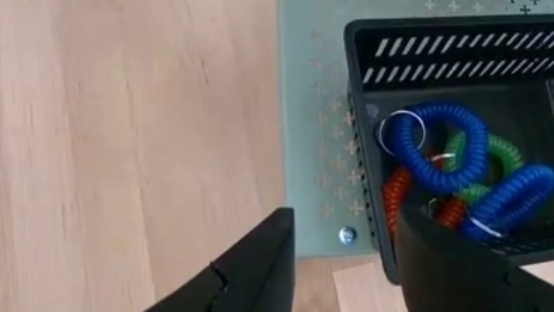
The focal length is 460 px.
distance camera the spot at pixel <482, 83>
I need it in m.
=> Close to 0.253 m.
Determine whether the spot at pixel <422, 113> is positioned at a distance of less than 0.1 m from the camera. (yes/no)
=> no
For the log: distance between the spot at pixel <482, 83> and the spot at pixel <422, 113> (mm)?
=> That's roughly 47 mm.
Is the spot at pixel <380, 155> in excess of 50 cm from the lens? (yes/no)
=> no
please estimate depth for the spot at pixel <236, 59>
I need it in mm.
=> Roughly 408 mm.
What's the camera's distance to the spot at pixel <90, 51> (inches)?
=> It's 15.5 in away.
